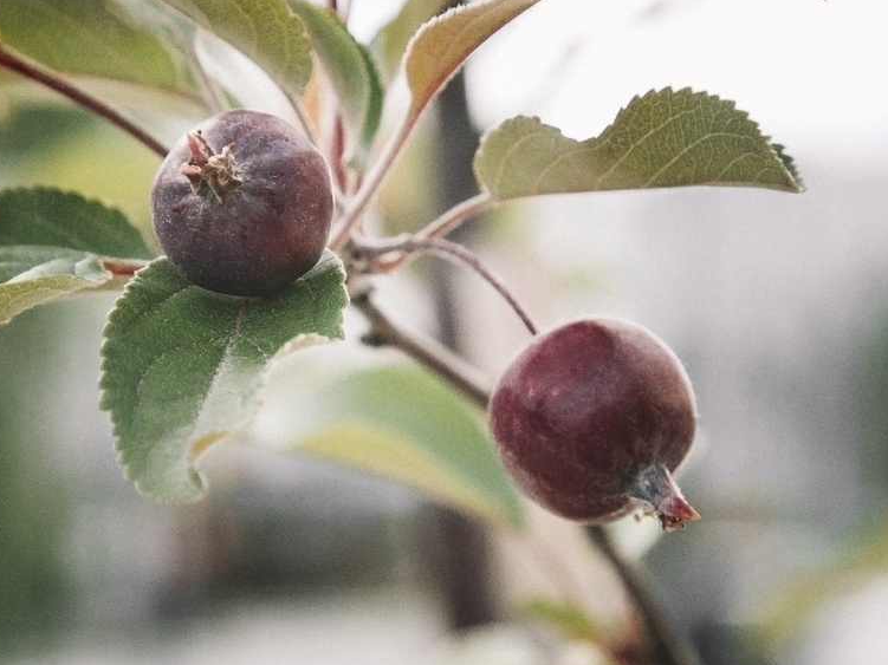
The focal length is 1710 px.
Input: What's the fruit stem near [455, 258]'s width?
Output: 2 mm
Input: Find the true width of the dark red crabapple near [597, 422].
Output: 26 mm
Input: camera to the fruit stem near [455, 258] distance pls
Output: 232 mm
